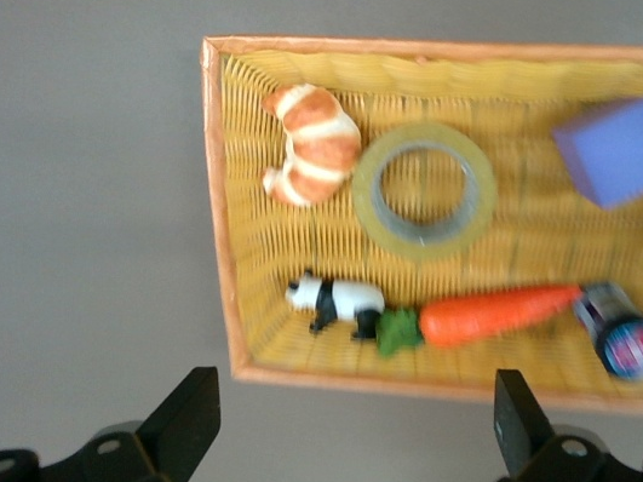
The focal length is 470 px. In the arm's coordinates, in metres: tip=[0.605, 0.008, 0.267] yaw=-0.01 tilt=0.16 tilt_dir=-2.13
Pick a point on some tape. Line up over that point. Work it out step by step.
Tape: pixel (415, 241)
Going straight down, the gripper lands at: (397, 234)
Offset right in the image ≈ 0.015 m
Offset up in the image ≈ -0.006 m
Image right, in the arm's axes = (cos(yaw), sin(yaw)) = (cos(-0.01), sin(-0.01)) = (1.000, -0.010)
Image up, in the arm's axes = (-sin(yaw), cos(yaw)) = (0.010, 1.000)
Move = offset right * image right + offset up * image up = 0.015 * (1.000, -0.010) + (-0.006) * (0.010, 1.000) = (0.015, -0.006) m
New position = tip + move = (0.605, 0.008) + (0.015, -0.006) = (0.620, 0.002) m
Length of the move = sqrt(0.015^2 + (-0.006)^2) = 0.016 m
Lined up before the move (within 0.02 m)? 0.016 < 0.02, so yes
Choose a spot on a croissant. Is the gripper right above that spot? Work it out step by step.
Croissant: pixel (322, 135)
Going straight down, the gripper lands at: (397, 234)
Offset right in the image ≈ -0.056 m
Offset up in the image ≈ 0.081 m
Image right, in the arm's axes = (cos(yaw), sin(yaw)) = (cos(-0.01), sin(-0.01)) = (1.000, -0.010)
Image up, in the arm's axes = (-sin(yaw), cos(yaw)) = (0.010, 1.000)
Move = offset right * image right + offset up * image up = -0.056 * (1.000, -0.010) + 0.081 * (0.010, 1.000) = (-0.055, 0.082) m
New position = tip + move = (0.605, 0.008) + (-0.055, 0.082) = (0.550, 0.090) m
Length of the move = sqrt((-0.055)^2 + 0.082^2) = 0.099 m
Lined up (within 0.02 m)? 0.099 >= 0.02, so no
